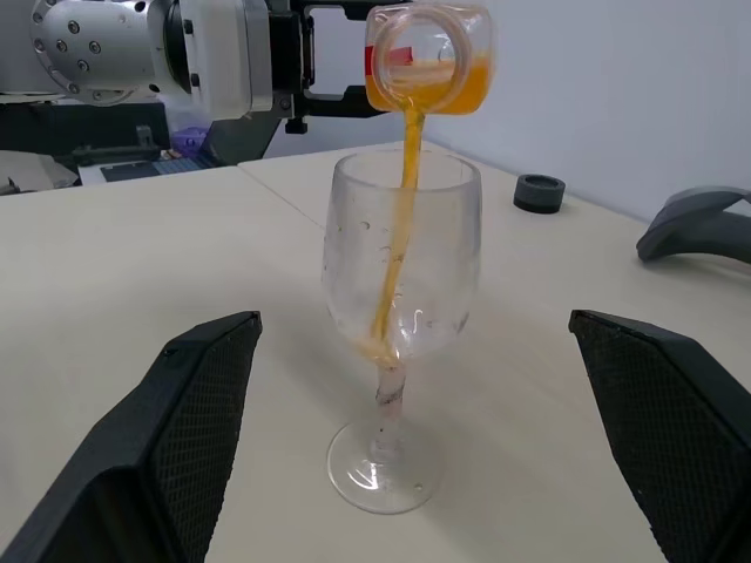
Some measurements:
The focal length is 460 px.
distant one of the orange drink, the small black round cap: the small black round cap
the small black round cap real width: 6.4 cm
